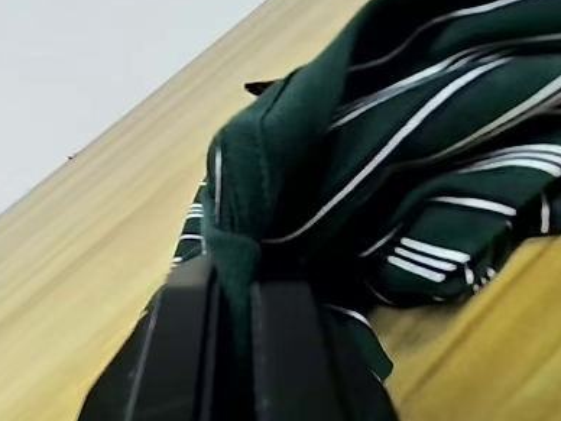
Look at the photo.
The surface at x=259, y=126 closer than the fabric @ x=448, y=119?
yes
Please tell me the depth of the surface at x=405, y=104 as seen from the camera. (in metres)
Measured from the camera, the surface at x=405, y=104 is 0.112 m away.
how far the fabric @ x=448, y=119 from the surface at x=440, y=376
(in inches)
The fabric @ x=448, y=119 and the surface at x=440, y=376 sit about 3.1 in from each other.
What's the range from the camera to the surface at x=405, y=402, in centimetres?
The surface at x=405, y=402 lies at roughly 14.0 cm from the camera.
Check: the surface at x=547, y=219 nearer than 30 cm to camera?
yes
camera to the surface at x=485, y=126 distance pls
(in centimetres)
The distance from the camera to the surface at x=485, y=126 is 12.3 cm.
